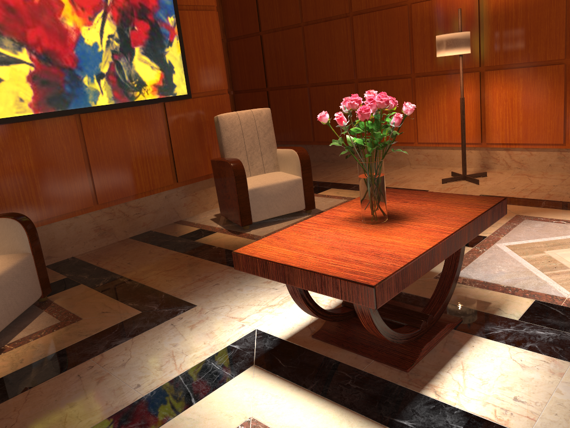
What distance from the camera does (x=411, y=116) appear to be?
5824 millimetres

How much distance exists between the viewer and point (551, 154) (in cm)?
493

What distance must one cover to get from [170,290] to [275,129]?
4610mm

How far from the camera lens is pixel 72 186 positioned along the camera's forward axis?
3948mm

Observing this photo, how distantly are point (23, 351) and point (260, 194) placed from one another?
215 cm

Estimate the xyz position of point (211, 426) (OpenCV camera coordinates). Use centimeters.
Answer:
(-28, 87, 184)

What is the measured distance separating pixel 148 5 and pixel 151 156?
1.30m

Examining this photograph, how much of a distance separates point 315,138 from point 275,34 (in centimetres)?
157

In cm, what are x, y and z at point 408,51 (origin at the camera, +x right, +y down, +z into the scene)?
(142, -163, 565)

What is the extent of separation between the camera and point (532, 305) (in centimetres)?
243

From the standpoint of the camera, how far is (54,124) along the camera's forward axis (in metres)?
3.81

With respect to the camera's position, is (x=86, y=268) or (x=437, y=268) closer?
(x=437, y=268)

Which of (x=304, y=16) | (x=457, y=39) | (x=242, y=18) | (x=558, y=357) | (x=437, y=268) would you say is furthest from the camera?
(x=242, y=18)

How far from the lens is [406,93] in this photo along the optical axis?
580cm

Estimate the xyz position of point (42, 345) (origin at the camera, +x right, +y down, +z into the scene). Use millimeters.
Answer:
(-1285, 801, 2608)

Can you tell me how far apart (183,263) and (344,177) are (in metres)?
2.74

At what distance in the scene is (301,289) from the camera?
6.97ft

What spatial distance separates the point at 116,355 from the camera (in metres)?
2.42

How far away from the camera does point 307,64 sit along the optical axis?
22.0ft

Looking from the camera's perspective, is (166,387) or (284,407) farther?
(166,387)

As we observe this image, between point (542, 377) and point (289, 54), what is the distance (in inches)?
225

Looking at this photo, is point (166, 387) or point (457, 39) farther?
point (457, 39)

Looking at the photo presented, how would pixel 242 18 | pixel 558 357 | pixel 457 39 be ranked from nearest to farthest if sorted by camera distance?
pixel 558 357, pixel 457 39, pixel 242 18
